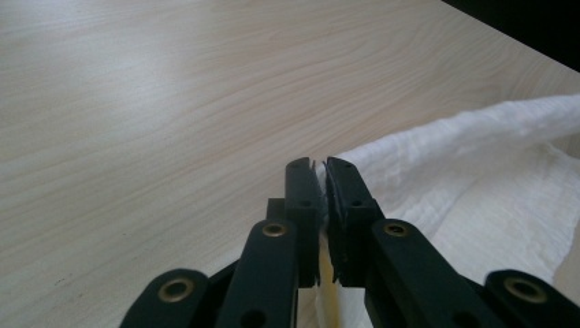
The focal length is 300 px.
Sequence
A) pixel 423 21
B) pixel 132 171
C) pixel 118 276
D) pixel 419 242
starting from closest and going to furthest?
pixel 419 242 < pixel 118 276 < pixel 132 171 < pixel 423 21

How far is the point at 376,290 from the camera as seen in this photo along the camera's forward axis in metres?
0.071

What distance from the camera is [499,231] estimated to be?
19.5 centimetres

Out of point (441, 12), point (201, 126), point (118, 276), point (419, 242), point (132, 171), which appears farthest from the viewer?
point (441, 12)

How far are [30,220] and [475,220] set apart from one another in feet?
0.829

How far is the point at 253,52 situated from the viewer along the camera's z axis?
10.79 inches

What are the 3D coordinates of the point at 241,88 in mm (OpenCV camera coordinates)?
(-39, -61, 238)

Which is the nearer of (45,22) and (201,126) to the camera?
(201,126)

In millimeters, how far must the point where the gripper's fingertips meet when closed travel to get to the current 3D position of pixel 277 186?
73

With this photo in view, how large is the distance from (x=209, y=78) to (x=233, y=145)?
0.073 metres

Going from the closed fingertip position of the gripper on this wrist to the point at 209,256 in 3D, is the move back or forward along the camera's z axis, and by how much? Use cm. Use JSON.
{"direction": "forward", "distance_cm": 3.4}

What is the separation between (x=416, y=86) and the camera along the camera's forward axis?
0.299 meters

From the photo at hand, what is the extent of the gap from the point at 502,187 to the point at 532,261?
0.057 metres

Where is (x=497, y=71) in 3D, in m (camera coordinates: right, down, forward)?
(0.258, -0.115, 0.367)

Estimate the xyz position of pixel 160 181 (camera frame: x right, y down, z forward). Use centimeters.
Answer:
(-7.3, 1.0, 16.8)

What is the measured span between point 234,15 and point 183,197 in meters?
0.228

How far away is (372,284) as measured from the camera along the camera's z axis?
2.87 inches

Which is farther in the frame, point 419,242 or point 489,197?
point 489,197

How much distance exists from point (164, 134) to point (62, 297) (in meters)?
0.101

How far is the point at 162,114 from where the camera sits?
201 millimetres

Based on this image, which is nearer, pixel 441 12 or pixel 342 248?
pixel 342 248

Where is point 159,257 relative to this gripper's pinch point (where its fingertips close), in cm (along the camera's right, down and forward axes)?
(-7.2, 3.7, 2.9)

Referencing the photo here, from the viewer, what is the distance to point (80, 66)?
21.4cm

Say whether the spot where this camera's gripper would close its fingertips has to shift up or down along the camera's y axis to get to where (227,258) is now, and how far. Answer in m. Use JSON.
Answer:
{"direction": "down", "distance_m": 0.040}

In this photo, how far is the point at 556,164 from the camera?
25.9cm

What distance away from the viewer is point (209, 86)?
9.05 inches

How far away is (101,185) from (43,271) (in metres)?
0.047
